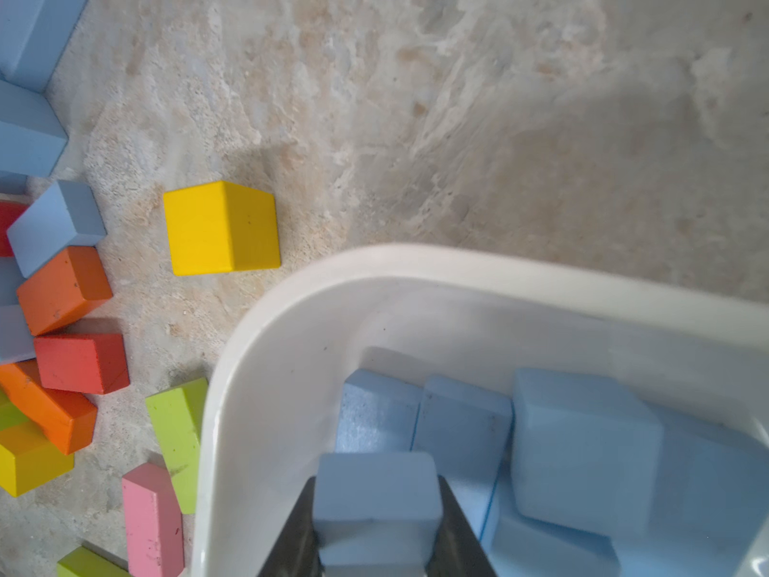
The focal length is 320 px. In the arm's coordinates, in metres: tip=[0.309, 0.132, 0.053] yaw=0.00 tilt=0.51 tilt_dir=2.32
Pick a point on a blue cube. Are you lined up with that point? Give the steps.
Blue cube: pixel (376, 491)
Where the gripper would land: (375, 490)
Offset right in the picture ≈ 0.008 m
Offset up in the picture ≈ 0.015 m
Picture right, in the arm's axes = (cos(yaw), sin(yaw)) = (cos(0.00), sin(0.00)) = (1.000, 0.000)
Picture up, in the arm's axes = (-sin(yaw), cos(yaw)) = (0.000, 1.000)
Move = offset right · picture right + offset up · picture up = 0.008 · (1.000, 0.000) + 0.015 · (0.000, 1.000) = (0.008, 0.015) m
Target = tip + move = (0.309, 0.132) + (0.008, 0.015) = (0.317, 0.147) m
Length of the move = √(0.008² + 0.015²) = 0.017 m
Lined up (within 0.02 m)? 0.017 < 0.02, so yes
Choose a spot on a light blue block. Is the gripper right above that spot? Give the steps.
Light blue block: pixel (465, 415)
Where the gripper would land: (375, 490)
Offset right in the picture ≈ 0.023 m
Offset up in the picture ≈ 0.017 m
Picture right, in the arm's axes = (cos(yaw), sin(yaw)) = (cos(0.00), sin(0.00)) = (1.000, 0.000)
Picture up, in the arm's axes = (-sin(yaw), cos(yaw)) = (0.000, 1.000)
Move = offset right · picture right + offset up · picture up = 0.023 · (1.000, 0.000) + 0.017 · (0.000, 1.000) = (0.023, 0.017) m
Target = tip + move = (0.309, 0.132) + (0.023, 0.017) = (0.332, 0.149) m
Length of the move = √(0.023² + 0.017²) = 0.029 m
Lined up (within 0.02 m)? 0.029 ≥ 0.02, so no
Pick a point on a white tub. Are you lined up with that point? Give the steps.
White tub: pixel (408, 311)
Where the gripper would land: (375, 490)
Offset right in the picture ≈ 0.000 m
Offset up in the picture ≈ 0.046 m
Picture right, in the arm's axes = (cos(yaw), sin(yaw)) = (cos(0.00), sin(0.00)) = (1.000, 0.000)
Picture up, in the arm's axes = (-sin(yaw), cos(yaw)) = (0.000, 1.000)
Move = offset right · picture right + offset up · picture up = 0.000 · (1.000, 0.000) + 0.046 · (0.000, 1.000) = (0.000, 0.046) m
Target = tip + move = (0.309, 0.132) + (0.000, 0.046) = (0.309, 0.178) m
Length of the move = √(0.000² + 0.046²) = 0.046 m
Lined up (within 0.02 m)? 0.046 ≥ 0.02, so no
